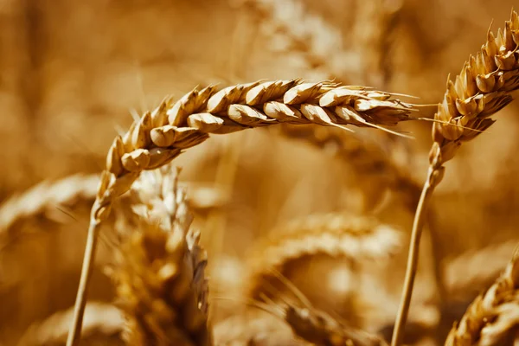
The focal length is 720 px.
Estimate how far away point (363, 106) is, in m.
0.182
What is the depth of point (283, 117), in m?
0.190
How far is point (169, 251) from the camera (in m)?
0.171
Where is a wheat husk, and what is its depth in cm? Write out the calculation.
Position in the image: (224, 118)
Edges: (97, 194), (385, 92)
Apparent size = √((385 - 97)² + (194 - 92)²) = 306 px
Real size ≈ 8.2 cm
Distance from the camera = focal length · real size / apparent size = 720 · 8.2 / 306 = 19.3 cm
